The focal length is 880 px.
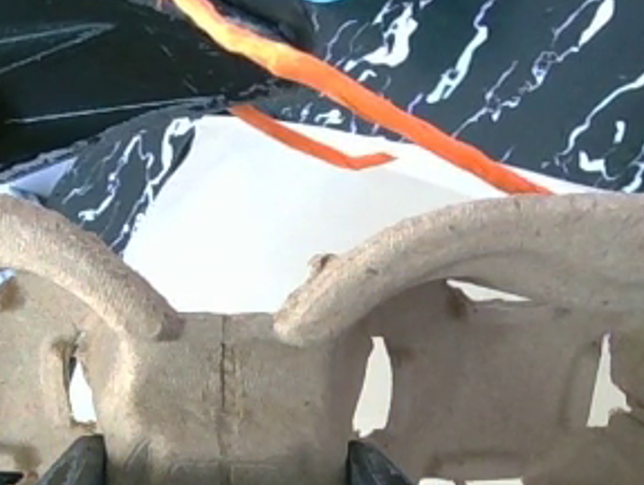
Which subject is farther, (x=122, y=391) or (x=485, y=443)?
(x=485, y=443)

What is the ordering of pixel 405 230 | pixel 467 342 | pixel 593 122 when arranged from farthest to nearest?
pixel 593 122
pixel 467 342
pixel 405 230

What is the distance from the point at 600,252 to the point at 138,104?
0.329ft

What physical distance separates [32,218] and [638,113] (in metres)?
0.411

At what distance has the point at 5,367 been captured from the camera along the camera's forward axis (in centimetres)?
15.1

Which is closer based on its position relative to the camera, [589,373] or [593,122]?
[589,373]

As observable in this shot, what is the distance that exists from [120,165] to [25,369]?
0.609 m

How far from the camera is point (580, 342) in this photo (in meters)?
0.157

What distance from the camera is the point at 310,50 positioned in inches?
7.05

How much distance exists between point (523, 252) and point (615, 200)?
1.3 cm

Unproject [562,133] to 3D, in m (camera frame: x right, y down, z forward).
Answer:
(0.127, -0.057, 0.492)

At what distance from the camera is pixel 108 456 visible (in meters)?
0.130

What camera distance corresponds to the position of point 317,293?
4.58 inches

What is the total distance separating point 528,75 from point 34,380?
414mm

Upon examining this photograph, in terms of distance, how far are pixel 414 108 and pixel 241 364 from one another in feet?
1.491

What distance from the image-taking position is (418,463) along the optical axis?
16.1cm

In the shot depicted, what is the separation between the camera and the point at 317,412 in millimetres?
123

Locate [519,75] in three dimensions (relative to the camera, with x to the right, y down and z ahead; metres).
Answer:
(0.109, -0.092, 0.517)

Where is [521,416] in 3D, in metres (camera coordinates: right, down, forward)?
(0.036, 0.032, 0.161)

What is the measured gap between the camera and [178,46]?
0.168 metres

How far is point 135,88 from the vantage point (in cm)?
17.7

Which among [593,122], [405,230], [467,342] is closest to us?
[405,230]

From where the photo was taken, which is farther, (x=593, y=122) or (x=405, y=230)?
(x=593, y=122)
